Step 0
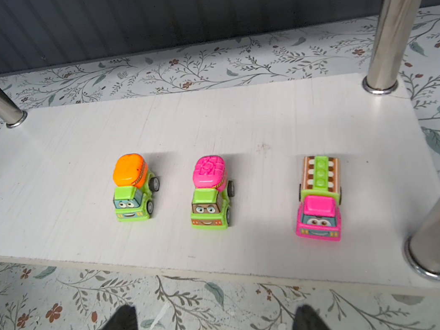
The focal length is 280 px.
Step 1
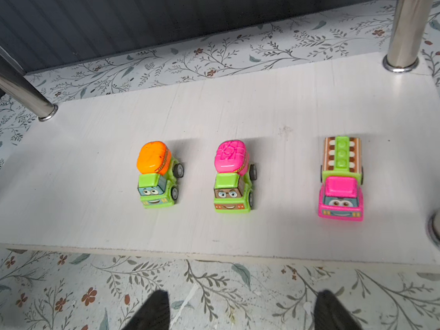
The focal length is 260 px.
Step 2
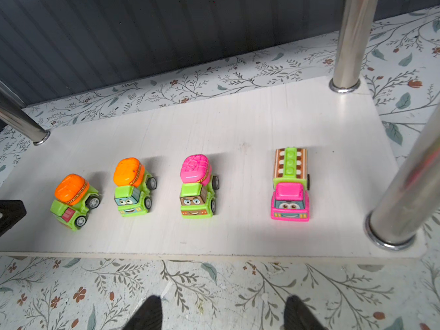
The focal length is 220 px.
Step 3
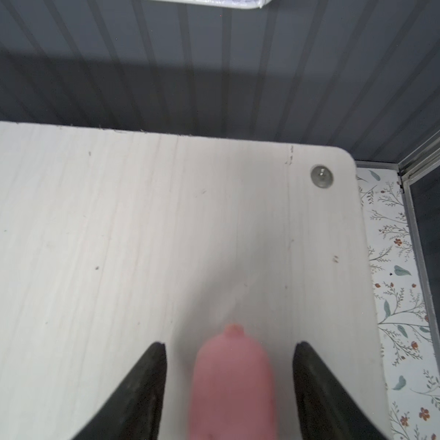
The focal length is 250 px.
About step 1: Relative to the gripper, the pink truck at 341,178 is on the right.
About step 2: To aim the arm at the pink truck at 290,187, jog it 5 cm to the right and 1 cm up.
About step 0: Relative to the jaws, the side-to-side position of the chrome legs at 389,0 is 14 cm to the right.
